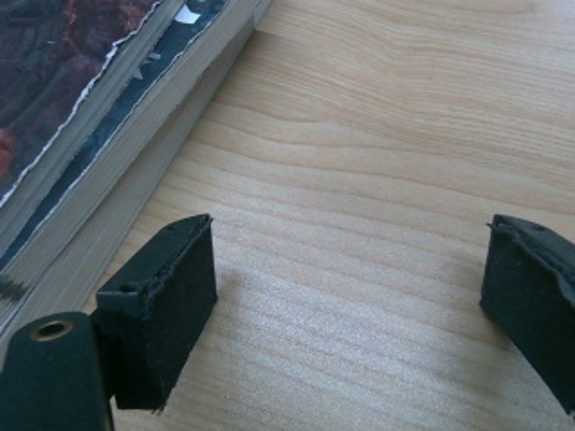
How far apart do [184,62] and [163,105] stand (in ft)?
0.047

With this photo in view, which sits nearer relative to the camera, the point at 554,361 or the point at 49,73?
the point at 554,361

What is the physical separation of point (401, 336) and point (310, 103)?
0.276 ft

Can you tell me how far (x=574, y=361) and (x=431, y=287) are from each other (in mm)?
43

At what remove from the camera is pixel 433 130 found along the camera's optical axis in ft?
0.424

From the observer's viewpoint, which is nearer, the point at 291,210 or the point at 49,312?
the point at 49,312

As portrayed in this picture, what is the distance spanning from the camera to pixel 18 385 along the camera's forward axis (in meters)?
0.053

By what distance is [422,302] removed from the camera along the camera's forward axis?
102mm

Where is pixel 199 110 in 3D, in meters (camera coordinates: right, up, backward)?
(-0.030, 0.036, -0.136)

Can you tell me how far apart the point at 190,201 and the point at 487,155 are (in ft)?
0.315

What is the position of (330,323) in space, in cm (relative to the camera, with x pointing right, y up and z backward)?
(1.1, -2.8, -10.1)

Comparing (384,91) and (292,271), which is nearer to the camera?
(292,271)

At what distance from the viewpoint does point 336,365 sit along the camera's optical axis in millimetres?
96

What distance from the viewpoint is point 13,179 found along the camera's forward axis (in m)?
0.086

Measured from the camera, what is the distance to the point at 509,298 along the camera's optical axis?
7.7 centimetres

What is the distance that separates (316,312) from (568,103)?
11.7cm

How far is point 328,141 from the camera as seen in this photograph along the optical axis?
13.0 centimetres

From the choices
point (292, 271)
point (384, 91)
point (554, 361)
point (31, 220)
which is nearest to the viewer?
point (554, 361)

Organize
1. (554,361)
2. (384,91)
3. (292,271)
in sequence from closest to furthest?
(554,361) → (292,271) → (384,91)

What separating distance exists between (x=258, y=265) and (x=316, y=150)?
0.043 m

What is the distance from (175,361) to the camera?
0.242 feet

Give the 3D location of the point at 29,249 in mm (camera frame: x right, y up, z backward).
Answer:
(-55, -7, -87)

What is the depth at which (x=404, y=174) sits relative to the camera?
122 millimetres
